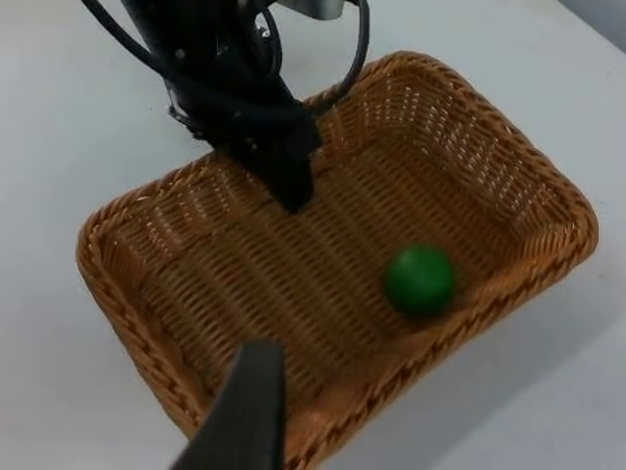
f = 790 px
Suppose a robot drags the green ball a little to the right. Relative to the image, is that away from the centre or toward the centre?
away from the centre
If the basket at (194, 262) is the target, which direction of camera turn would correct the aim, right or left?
left
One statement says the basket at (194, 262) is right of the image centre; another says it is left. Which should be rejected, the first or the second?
the first
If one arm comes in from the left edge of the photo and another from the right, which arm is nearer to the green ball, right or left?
right
